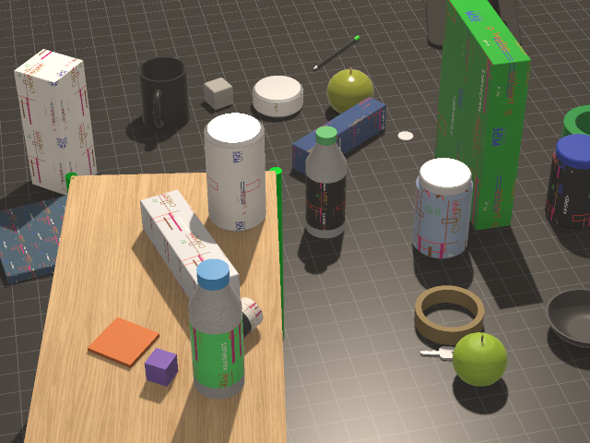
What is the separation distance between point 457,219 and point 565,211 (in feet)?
0.61

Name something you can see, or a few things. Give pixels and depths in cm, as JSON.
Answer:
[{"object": "mug", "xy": [164, 93], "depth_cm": 203.7}, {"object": "block", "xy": [161, 366], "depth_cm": 122.6}]

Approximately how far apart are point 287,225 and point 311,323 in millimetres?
218

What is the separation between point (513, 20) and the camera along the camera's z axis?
2.35m

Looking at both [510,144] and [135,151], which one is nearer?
[510,144]

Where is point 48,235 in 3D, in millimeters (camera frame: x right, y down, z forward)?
(-360, 21, 1842)

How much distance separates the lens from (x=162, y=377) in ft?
4.04

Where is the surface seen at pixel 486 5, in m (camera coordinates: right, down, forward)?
(0.277, -0.313, 1.825)

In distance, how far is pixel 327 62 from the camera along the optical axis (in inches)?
88.67

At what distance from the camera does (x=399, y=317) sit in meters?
1.72

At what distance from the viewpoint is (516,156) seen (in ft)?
5.90

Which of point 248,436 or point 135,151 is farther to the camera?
point 135,151

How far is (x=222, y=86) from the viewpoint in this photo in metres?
2.12

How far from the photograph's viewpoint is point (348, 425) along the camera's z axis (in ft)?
5.13

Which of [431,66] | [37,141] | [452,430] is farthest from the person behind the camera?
[431,66]

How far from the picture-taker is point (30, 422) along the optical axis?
1201 mm

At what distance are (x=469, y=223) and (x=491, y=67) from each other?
0.908 ft

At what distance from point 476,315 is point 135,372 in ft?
2.01
